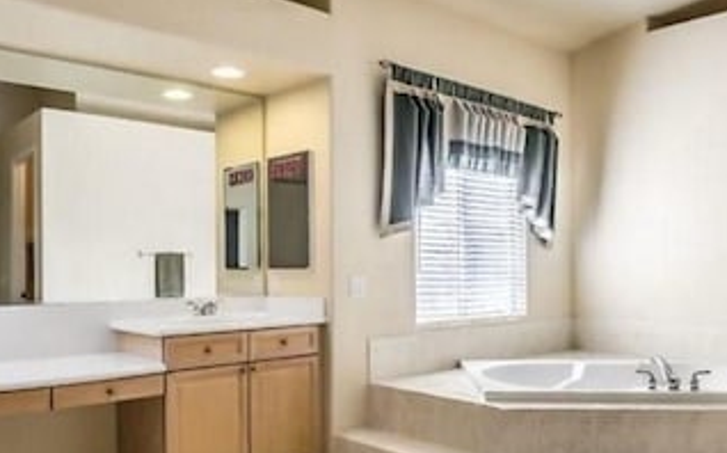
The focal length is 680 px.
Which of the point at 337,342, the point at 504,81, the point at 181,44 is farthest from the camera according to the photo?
the point at 504,81

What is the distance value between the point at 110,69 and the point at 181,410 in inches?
70.3

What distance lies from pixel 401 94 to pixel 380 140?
292 mm

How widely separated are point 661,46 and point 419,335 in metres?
2.58

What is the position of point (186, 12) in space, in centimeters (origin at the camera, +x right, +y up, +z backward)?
(-82, 99, -310)

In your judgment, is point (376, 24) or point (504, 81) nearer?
point (376, 24)

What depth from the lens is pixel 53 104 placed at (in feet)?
10.9

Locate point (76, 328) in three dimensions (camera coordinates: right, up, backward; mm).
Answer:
(-1437, -506, -3327)

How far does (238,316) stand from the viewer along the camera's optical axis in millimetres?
3787

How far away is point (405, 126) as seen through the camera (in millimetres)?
4011

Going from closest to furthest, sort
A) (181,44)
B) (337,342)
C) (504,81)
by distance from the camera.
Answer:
1. (181,44)
2. (337,342)
3. (504,81)

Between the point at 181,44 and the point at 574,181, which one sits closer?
the point at 181,44

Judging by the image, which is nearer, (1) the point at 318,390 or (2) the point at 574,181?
(1) the point at 318,390

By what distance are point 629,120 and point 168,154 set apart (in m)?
3.21

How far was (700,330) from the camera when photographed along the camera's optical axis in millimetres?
4531

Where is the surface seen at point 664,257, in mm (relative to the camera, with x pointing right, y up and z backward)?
(2019, -206, -4739)

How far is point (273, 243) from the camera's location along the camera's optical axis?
4038 millimetres

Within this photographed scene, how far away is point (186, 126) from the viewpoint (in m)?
3.85

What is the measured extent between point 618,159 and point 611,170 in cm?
9

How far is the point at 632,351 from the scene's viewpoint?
4883 mm

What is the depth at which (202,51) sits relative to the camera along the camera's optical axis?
329 cm

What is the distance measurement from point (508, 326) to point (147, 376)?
2.63 metres

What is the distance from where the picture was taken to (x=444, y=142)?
428 cm
